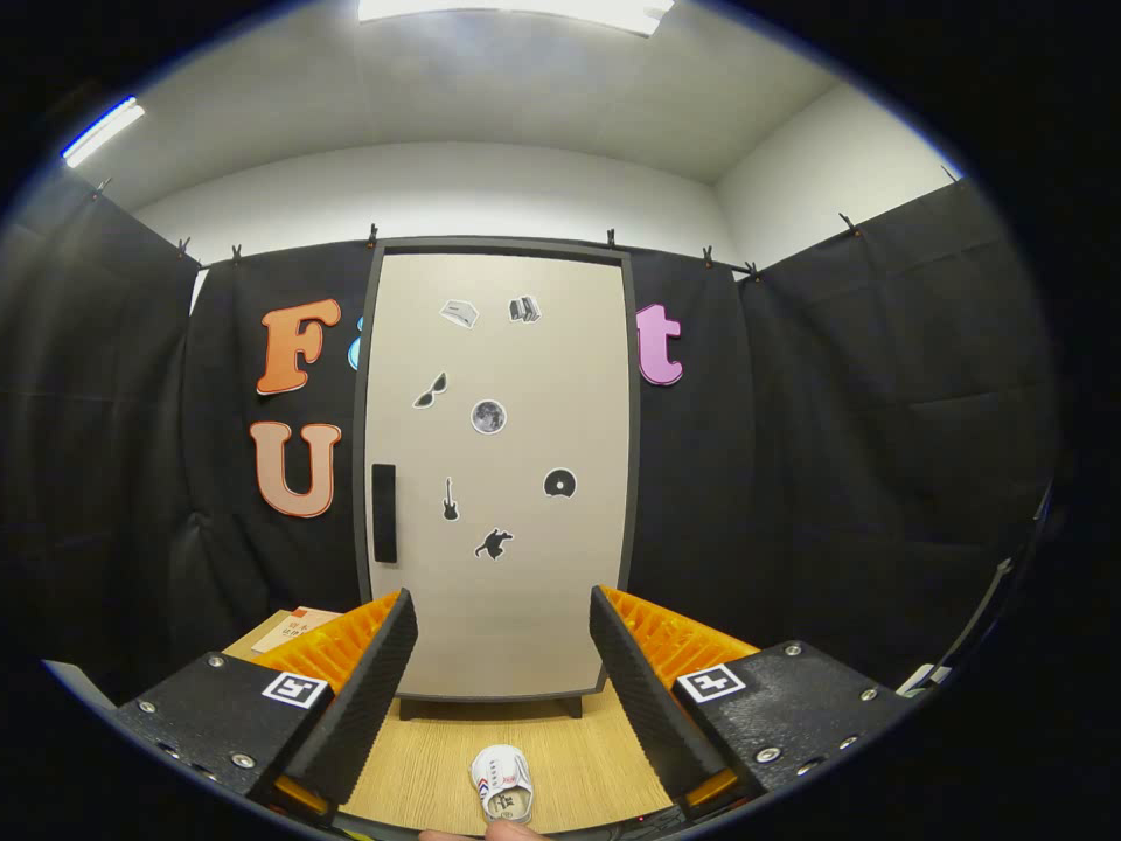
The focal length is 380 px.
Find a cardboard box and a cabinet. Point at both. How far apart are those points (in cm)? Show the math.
Cardboard box: pixel (286, 631), depth ≈ 63.6 cm
Cabinet: pixel (500, 467), depth ≈ 47.1 cm
Gap in the image plane ≈ 65.0 cm
Depth gap = 63.6 − 47.1 = 16.5 cm
Total distance = √(gap in the image plane² + depth gap²) = √(65.0² + 16.5²) = 67.1 cm
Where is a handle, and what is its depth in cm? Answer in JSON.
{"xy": [383, 513], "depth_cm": 44.6}
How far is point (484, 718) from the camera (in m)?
0.543
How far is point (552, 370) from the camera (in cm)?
47.7
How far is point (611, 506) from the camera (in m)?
0.477
